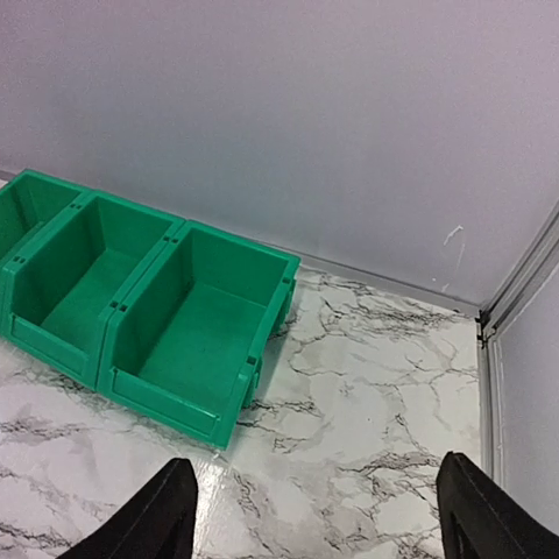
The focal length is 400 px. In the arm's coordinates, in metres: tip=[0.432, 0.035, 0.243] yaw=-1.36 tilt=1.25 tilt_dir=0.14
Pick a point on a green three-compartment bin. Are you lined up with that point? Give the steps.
Green three-compartment bin: at (150, 305)
Spot straight below the gripper: (255, 556)
Error right in the image ~ -0.111 m
Error up in the image ~ 0.193 m
Image right, in the arm's axes = (cos(yaw), sin(yaw)) = (cos(-1.36), sin(-1.36)) = (0.209, -0.978)
Image up, in the arm's axes = (-sin(yaw), cos(yaw)) = (0.978, 0.209)
Move = error right * image right + error up * image up = -0.111 * (0.209, -0.978) + 0.193 * (0.978, 0.209) = (0.166, 0.149) m
Target = tip + move = (0.432, 0.035) + (0.166, 0.149) = (0.598, 0.184) m
Distance to move = sqrt(0.166**2 + 0.149**2) = 0.223 m
Lined up (within 0.02 m)? 0.223 >= 0.02, so no
